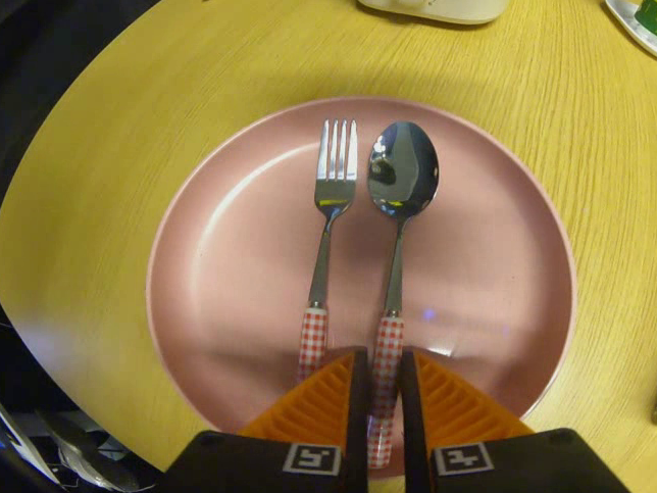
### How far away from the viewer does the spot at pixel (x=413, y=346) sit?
Depth: 0.143 m.

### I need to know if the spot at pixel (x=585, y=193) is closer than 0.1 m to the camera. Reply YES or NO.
NO

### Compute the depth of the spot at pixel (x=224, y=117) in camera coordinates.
0.208 m.

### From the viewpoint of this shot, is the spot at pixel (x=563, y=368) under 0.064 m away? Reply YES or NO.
NO

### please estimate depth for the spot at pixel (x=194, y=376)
Close to 0.151 m.

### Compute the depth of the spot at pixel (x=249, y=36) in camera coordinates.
Looks like 0.235 m.

